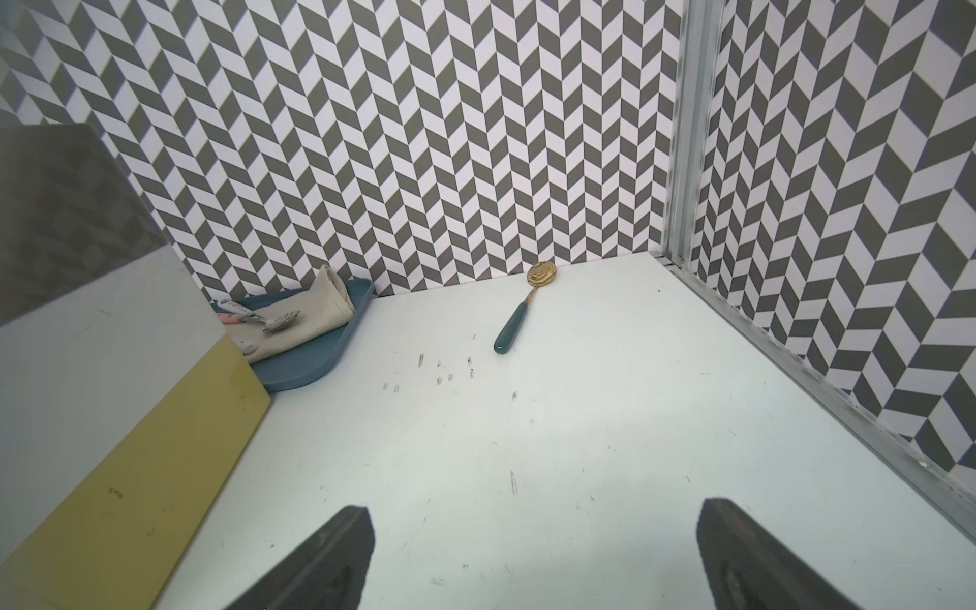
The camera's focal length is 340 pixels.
gripper has to go left to reach the dark blue tray at 286,371?
yes
The dark blue tray at 286,371: how far in front of the fingers, along the direction the hand points?
22.7 cm
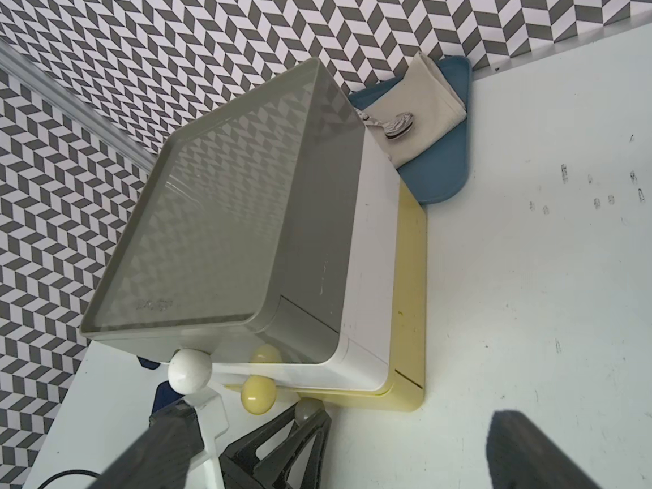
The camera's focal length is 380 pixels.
gripper has to go left to reach the white knob at 192,366?
yes
The yellow knob at 260,389: how far in front of the fingers, along the direction the hand points?
14.4 cm
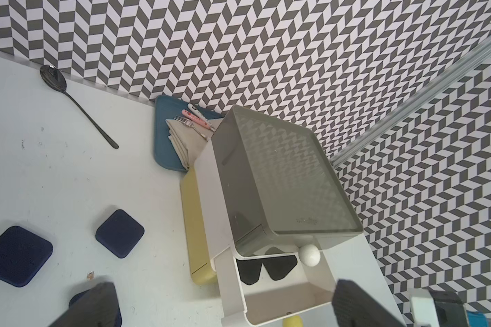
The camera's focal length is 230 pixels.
gripper has to go left to reach the grey top tier at 284,195?
no
The grey top tier at 284,195: how far in front of the fingers, along the direction the hand points?
20.0 cm
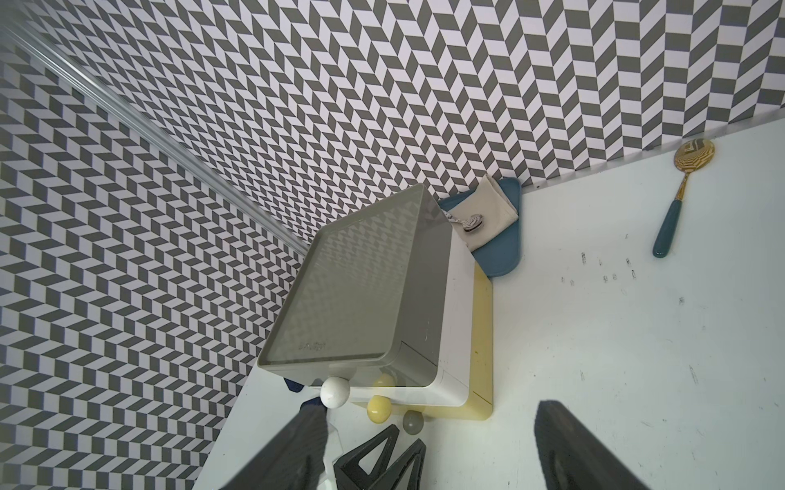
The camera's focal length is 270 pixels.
gripper has to go left to reach the white knob at 333,395?
yes
The white knob at 333,395: how far in front of the fingers, along the direction the hand points?
11.5 cm
